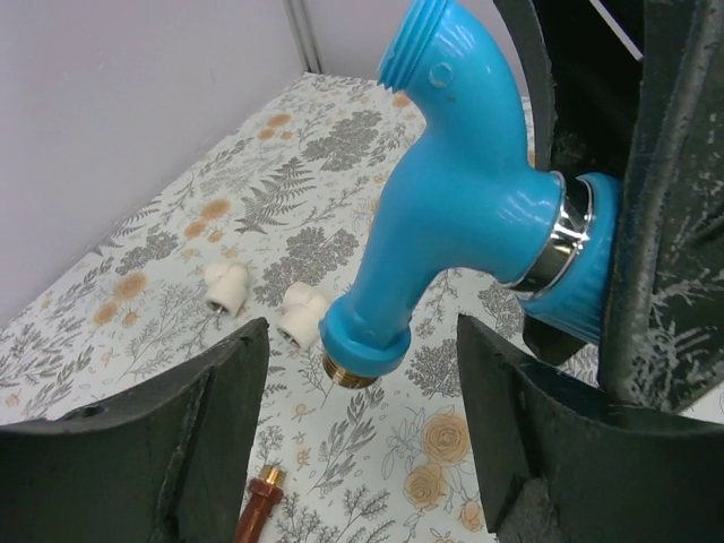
> the depth at the point at (682,235) in m? Answer in JSON.
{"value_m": 0.079}
> distance camera the point at (34,36)
In m, please. Answer in JSON.
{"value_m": 0.484}
> Can you tell how far the point at (93,165) is from the camera in m? Answer in JSON.
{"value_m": 0.574}
> Report the depth value at the point at (291,348). In m, please. Answer in JSON.
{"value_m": 0.430}
